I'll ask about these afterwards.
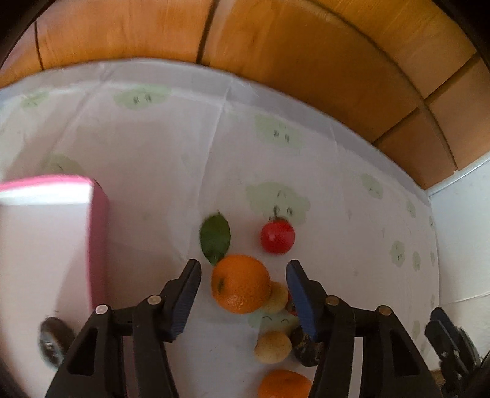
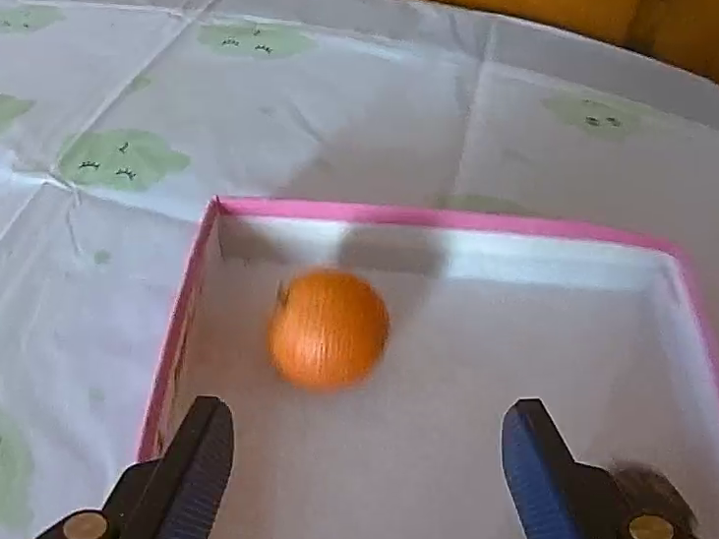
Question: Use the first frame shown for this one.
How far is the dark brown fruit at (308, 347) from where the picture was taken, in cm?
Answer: approximately 10.8 centimeters

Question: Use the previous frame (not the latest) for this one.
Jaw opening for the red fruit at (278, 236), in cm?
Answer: approximately 2.7 centimeters

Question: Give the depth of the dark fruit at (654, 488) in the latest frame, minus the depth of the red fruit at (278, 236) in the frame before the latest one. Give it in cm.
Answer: 2.7 centimeters

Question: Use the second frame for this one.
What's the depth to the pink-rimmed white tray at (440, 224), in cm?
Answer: approximately 22.5 centimeters

